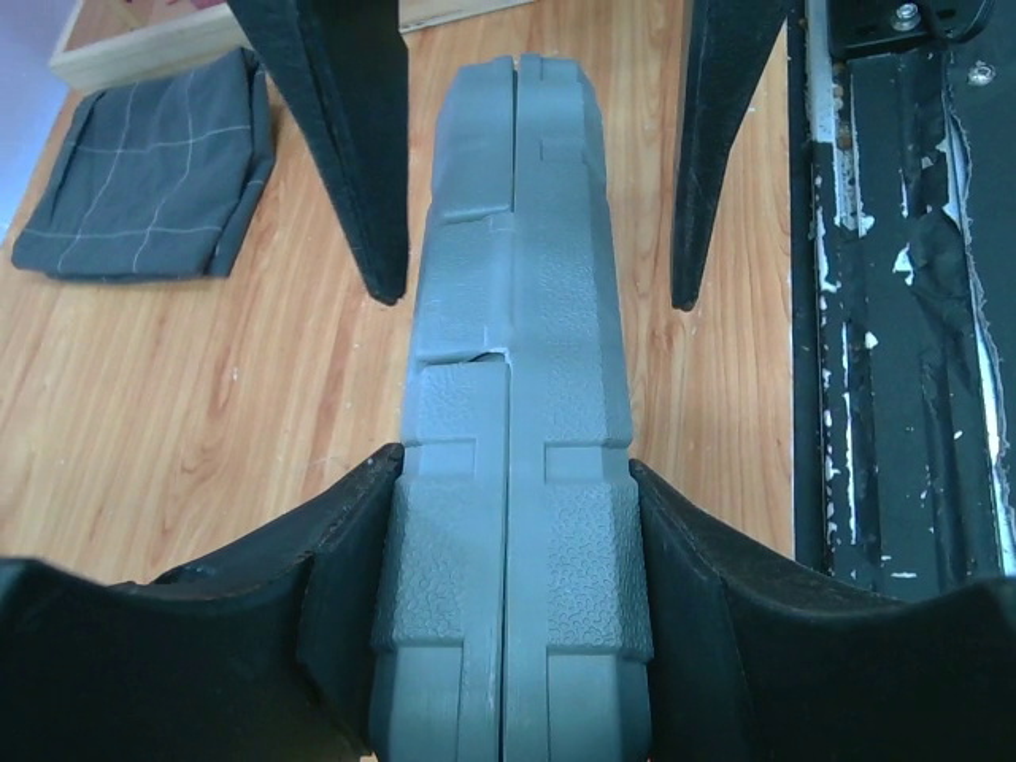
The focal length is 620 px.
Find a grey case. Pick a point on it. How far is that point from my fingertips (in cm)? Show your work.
Where the fingertips would meet: pixel (514, 464), depth ~ 14.9 cm
Grey case: pixel (513, 643), depth ~ 9.6 cm
Ahead = object depth - fingertip depth = 9.6 - 14.9 = -5.3 cm
Right of the fingertips ~ 0.0 cm
Down from the fingertips ~ 2.1 cm
Straight-line distance = sqrt(ahead**2 + right**2 + down**2) = sqrt((-5.3)**2 + 0.0**2 + 2.1**2) = 5.7 cm
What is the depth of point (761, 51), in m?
0.098
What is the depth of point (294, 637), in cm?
7.5
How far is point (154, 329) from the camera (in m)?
0.472
